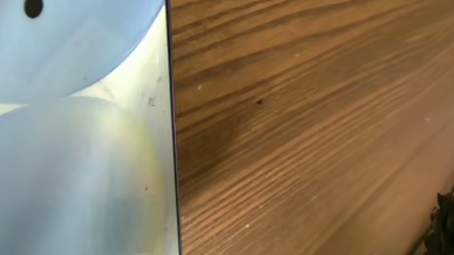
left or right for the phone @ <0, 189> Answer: Left
